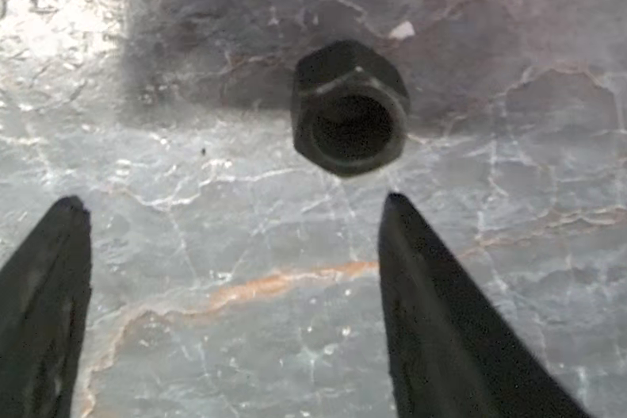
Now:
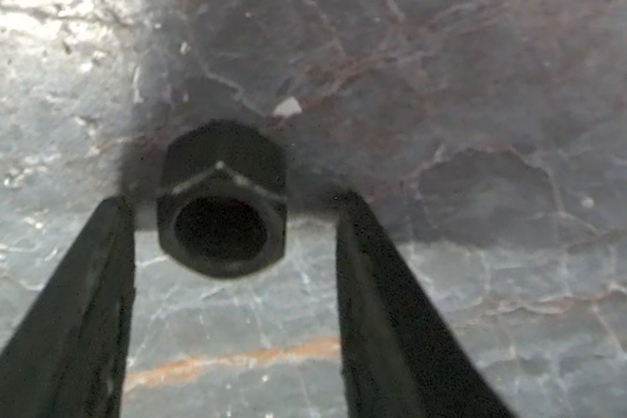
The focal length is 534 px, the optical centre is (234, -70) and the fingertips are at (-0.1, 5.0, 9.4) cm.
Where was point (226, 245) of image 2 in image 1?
[353, 145]
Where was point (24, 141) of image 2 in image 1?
[164, 59]
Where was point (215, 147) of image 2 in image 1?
[350, 57]
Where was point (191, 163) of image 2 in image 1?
[329, 70]
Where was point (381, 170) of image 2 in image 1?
[475, 90]
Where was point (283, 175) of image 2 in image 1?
[403, 85]
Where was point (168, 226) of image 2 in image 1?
[307, 125]
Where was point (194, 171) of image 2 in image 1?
[334, 76]
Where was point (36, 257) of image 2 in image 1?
[155, 173]
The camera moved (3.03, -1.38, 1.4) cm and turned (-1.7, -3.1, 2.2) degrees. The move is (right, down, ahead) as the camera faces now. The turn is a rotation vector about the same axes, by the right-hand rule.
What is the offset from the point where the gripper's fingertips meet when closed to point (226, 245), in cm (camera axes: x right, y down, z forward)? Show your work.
Same point in image 1: (353, 145)
Lens distortion: small
With the camera's turn undone = (353, 145) rotated by (1.7, 3.1, -2.2) degrees = (390, 124)
Disparity in x = 390 - 226 = 164 px
Pixels from centre = 390 - 234 = 156 px
Depth = (focal length · move right - pixels from centre · move ahead) / disparity = (534 · 3.03 - 156 · 1.4) / 164 = (1618.02 - 218.4) / 164 = 1399.62 / 164 = 8.5 cm
Right of the camera ≈ -0.1 cm
Down from the camera ≈ 4.7 cm
From the fingertips = (right, down, depth) - fingertips = (-0.1, 4.7, 8.5) - (-0.1, 5.0, 9.4) = (0.0, -0.3, -0.9) cm
Between the fingers? yes
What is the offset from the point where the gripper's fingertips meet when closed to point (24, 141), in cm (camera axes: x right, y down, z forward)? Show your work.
Same point in image 1: (164, 59)
Lens distortion: small
With the camera's turn undone = (164, 59) rotated by (1.7, 3.1, -2.2) degrees = (198, 44)
Disparity in x = 198 - 24 = 174 px
Pixels from centre = 198 - 234 = -36 px
Depth = (focal length · move right - pixels from centre · move ahead) / disparity = (534 · 3.03 - (-36) · 1.4) / 174 = (1618.02 - (-50.4)) / 174 = 1668.42 / 174 = 9.6 cm
Right of the camera ≈ -3.8 cm
Down from the camera ≈ 3.6 cm
From the fingertips = (right, down, depth) - fingertips = (-3.8, 3.6, 9.6) - (-0.1, 5.0, 9.4) = (-3.7, -1.4, 0.2) cm
Between the fingers? maybe
